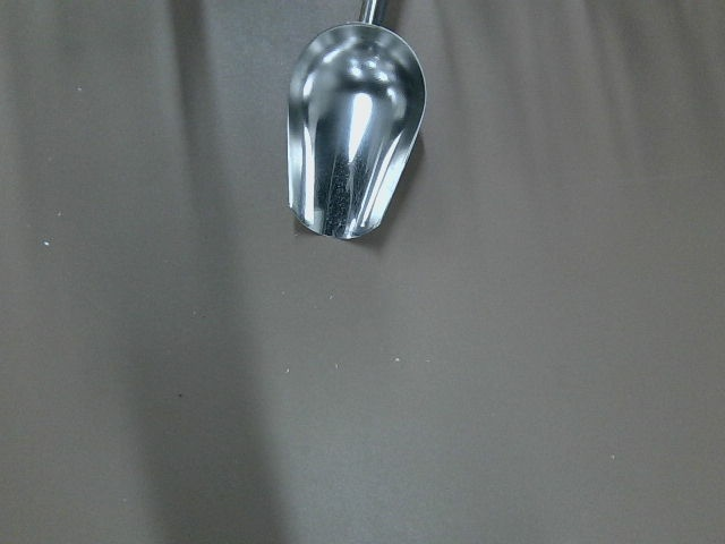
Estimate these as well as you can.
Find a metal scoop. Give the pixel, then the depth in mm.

[354, 136], 373 mm

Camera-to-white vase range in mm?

No white vase in view

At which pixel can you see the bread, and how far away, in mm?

No bread in this image

